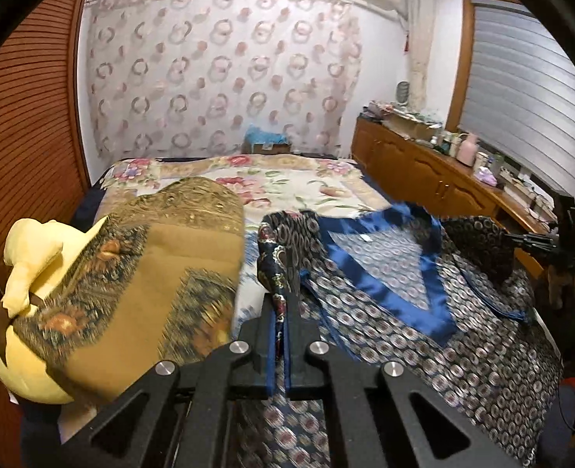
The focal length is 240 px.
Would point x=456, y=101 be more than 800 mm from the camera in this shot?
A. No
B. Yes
B
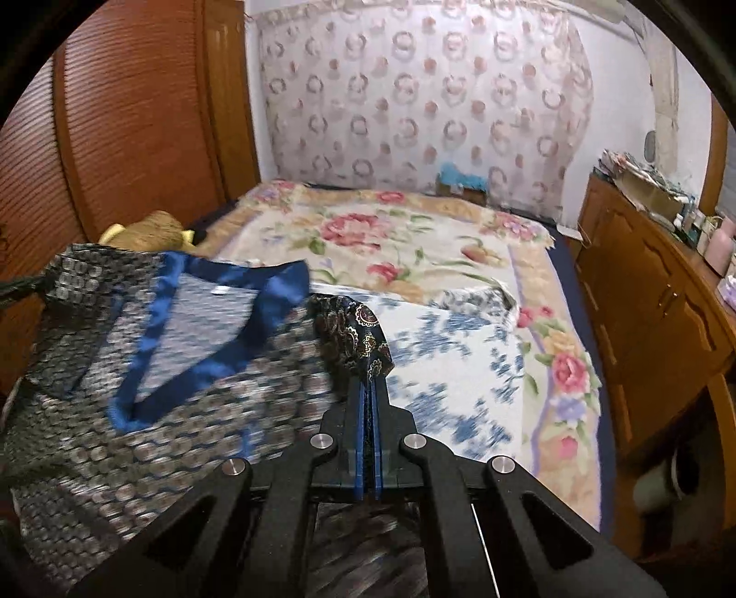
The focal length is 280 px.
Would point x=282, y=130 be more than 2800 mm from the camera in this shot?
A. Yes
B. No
B
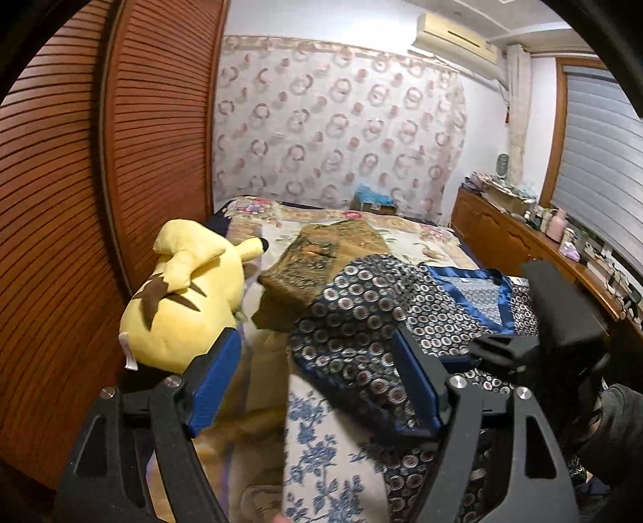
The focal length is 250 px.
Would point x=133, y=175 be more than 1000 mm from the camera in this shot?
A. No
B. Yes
A
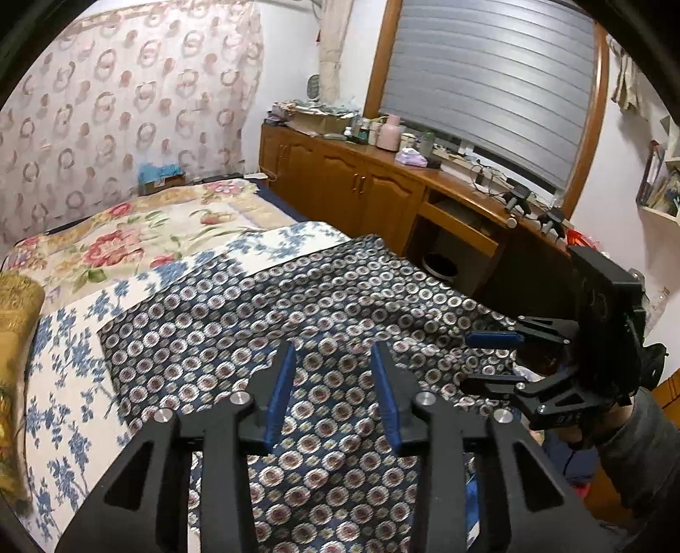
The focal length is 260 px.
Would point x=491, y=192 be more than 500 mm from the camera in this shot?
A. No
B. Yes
B
